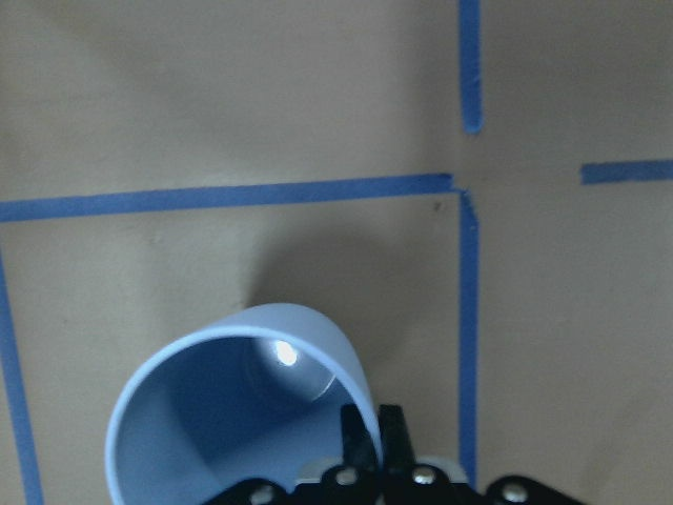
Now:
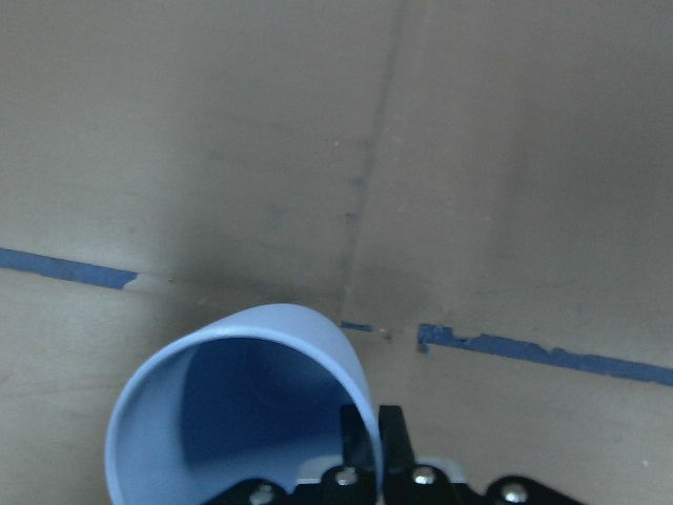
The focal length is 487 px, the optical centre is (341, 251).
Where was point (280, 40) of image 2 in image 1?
out of view
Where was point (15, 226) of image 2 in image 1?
[606, 138]
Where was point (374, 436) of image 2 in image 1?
on the gripper
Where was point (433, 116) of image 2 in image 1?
out of view
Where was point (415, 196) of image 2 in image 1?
out of view
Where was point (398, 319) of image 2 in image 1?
out of view
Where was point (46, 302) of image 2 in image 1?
[644, 206]
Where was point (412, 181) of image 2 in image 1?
out of view
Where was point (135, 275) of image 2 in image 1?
out of view
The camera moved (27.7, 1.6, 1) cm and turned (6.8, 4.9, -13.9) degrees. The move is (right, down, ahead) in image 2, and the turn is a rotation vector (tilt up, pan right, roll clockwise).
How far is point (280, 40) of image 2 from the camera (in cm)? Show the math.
Same point in image 1: out of view, so can't triangulate
Estimated depth ≈ 24.4 cm
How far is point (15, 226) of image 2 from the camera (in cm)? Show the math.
Same point in image 1: (606, 138)
Lens distortion: small
Without the rotation = (606, 138) rotated by (-6.8, -4.9, 13.9) degrees = (563, 258)
Shift in x = 563 - 15 = 548 px
Pixels from centre = 563 - 341 = 222 px
Depth = (focal length * move right - pixels from centre * move ahead) / shift = (487 * 27.7 - 222 * 1) / 548 = (13489.9 - 222) / 548 = 13267.9 / 548 = 24.2 cm
